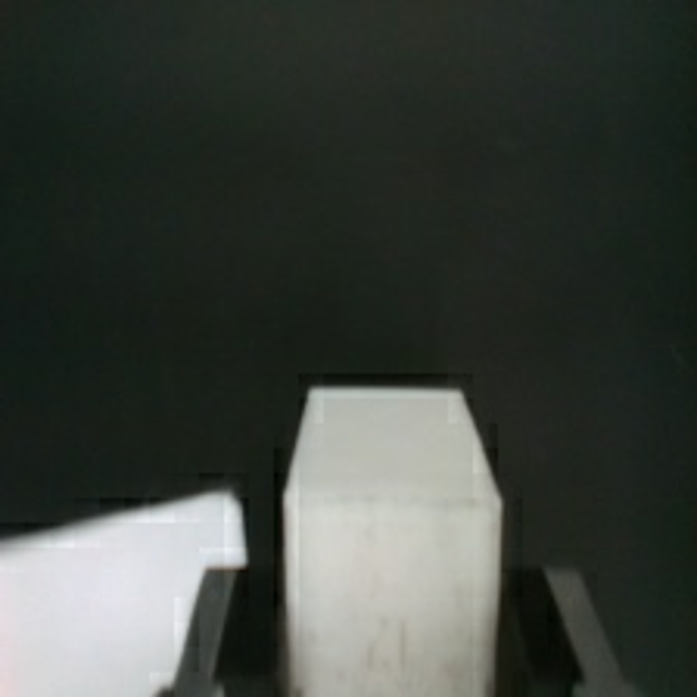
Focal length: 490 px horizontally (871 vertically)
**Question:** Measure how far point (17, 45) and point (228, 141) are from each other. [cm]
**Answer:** ~4.9 centimetres

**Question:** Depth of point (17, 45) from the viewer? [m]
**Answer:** ~0.108 metres

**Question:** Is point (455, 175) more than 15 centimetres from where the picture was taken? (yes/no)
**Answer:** No

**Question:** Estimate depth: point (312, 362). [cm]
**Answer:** ~11.1 centimetres

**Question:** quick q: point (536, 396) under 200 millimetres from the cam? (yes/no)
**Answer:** Yes

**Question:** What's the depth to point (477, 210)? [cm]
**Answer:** ~10.2 centimetres

